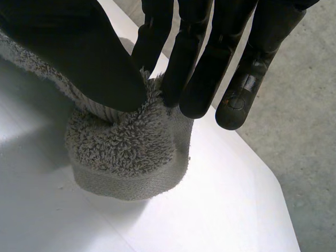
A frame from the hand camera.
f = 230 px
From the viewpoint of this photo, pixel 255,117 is 64 cm away.
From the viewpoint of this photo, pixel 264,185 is 50 cm away.
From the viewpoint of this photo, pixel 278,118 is 62 cm away.
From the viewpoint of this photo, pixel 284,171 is 66 cm away.
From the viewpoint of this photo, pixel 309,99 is 59 cm away.
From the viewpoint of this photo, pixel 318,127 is 60 cm away.
